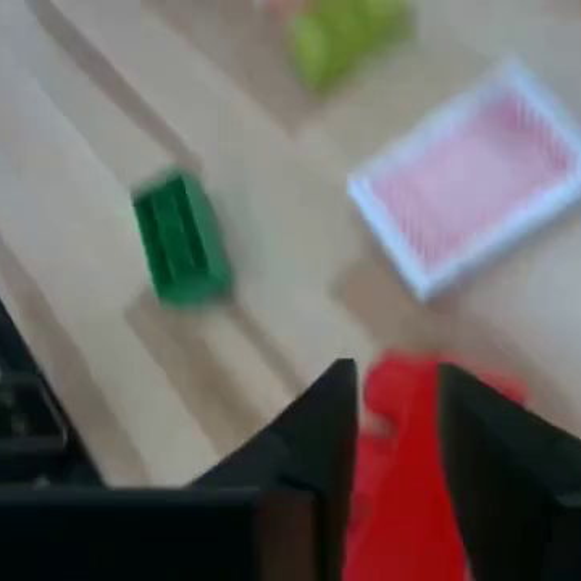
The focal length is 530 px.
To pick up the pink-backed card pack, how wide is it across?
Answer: 9.3cm
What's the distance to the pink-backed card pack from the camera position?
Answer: 21.9cm
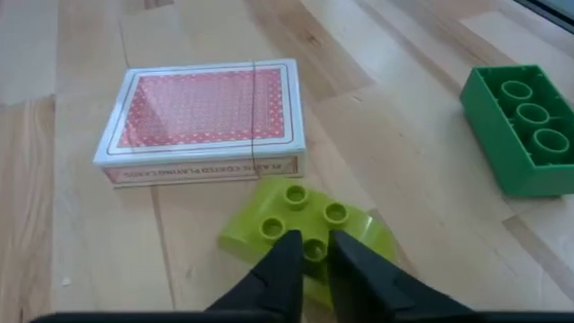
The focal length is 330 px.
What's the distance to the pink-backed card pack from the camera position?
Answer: 15.3cm
